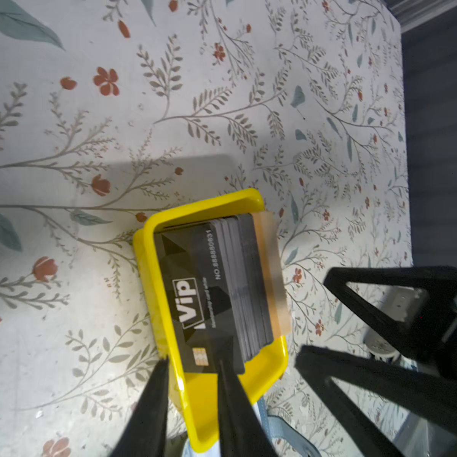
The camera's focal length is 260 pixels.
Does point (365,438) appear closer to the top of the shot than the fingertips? no
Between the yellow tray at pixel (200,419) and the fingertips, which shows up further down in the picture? the yellow tray at pixel (200,419)
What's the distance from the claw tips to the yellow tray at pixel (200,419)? 2.8 in
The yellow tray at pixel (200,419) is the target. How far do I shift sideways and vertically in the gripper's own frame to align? right by 0.2 in, down by 2.7 in
